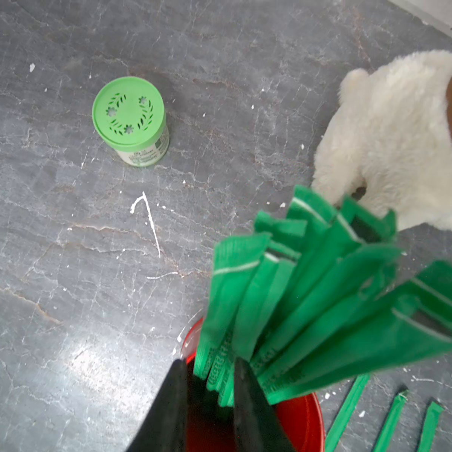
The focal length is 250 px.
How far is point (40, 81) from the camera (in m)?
0.297
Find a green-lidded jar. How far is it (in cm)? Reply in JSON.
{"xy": [127, 112], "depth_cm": 23.8}
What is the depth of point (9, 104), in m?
0.292
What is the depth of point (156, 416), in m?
0.066
